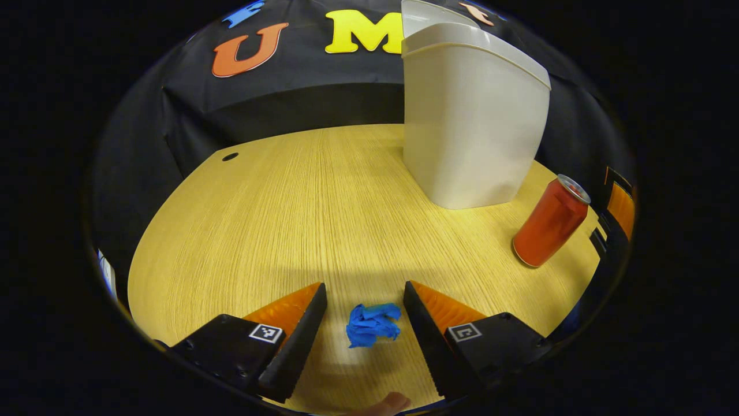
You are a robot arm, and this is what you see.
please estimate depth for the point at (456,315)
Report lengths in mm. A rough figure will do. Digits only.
85

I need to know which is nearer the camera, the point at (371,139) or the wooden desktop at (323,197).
wooden desktop at (323,197)

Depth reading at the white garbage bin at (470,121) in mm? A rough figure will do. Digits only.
139

